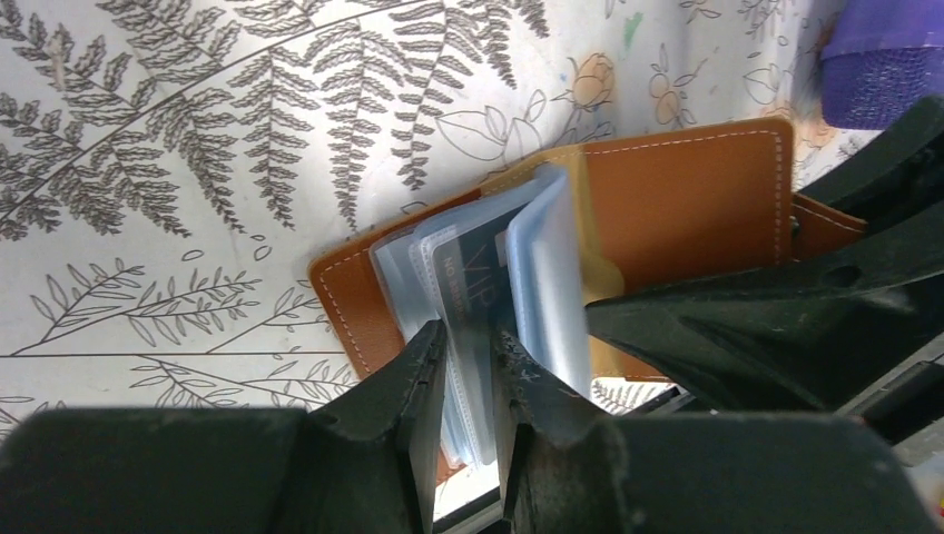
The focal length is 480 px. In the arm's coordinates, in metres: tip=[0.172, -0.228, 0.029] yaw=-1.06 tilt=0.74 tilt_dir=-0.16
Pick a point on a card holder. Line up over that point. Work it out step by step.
Card holder: at (686, 205)
Spot straight below the gripper: (466, 331)
Error right in the image ≈ 0.068 m
Error up in the image ≈ 0.037 m
Image right, in the arm's axes = (cos(yaw), sin(yaw)) = (cos(-1.06), sin(-1.06)) = (0.489, -0.872)
Image up, in the arm's axes = (-sin(yaw), cos(yaw)) = (0.872, 0.489)
Move = error right × image right + error up × image up = 0.068 × (0.489, -0.872) + 0.037 × (0.872, 0.489) = (0.066, -0.041) m
New position = tip + move = (0.172, -0.228) + (0.066, -0.041) = (0.238, -0.269) m
Distance to move = √(0.066² + (-0.041)²) = 0.078 m
Lined up before moving (within 0.02 m)? 0.078 ≥ 0.02, so no
